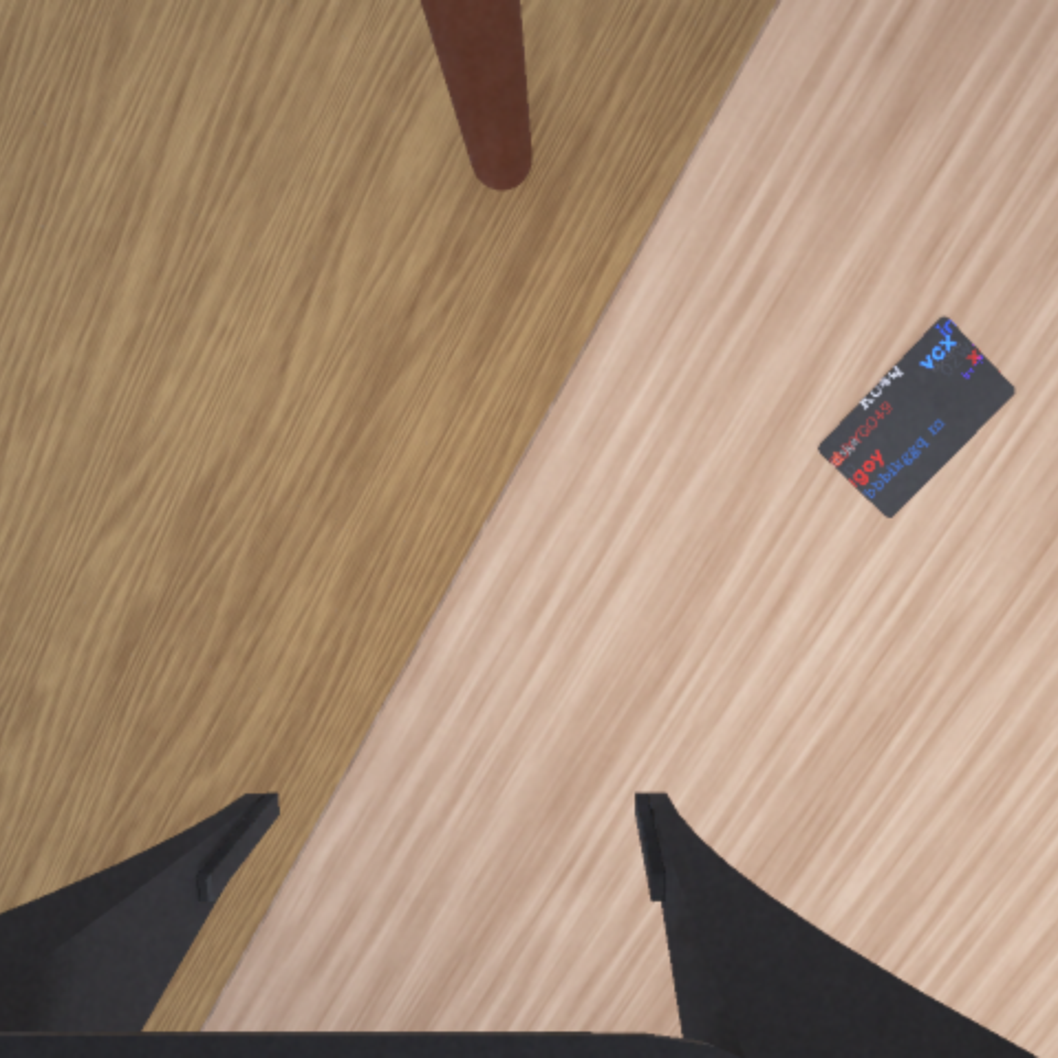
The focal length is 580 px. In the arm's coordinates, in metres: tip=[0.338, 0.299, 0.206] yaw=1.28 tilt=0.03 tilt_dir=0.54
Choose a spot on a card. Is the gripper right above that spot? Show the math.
Card: at (918, 417)
Spot straight below the gripper: (517, 569)
Gap right in the picture ≈ 0.197 m
Gap up in the picture ≈ 0.077 m
Picture right, in the arm's axes = (cos(yaw), sin(yaw)) = (cos(1.28), sin(1.28)) = (0.287, 0.958)
Picture up, in the arm's axes = (-sin(yaw), cos(yaw)) = (-0.958, 0.287)
Move = gap right · picture right + gap up · picture up = 0.197 · (0.287, 0.958) + 0.077 · (-0.958, 0.287) = (-0.017, 0.211) m
Target = tip + move = (0.338, 0.299) + (-0.017, 0.211) = (0.321, 0.510) m
Distance to move = √((-0.017)² + 0.211²) = 0.212 m
Lined up (within 0.02 m)? 0.212 ≥ 0.02, so no
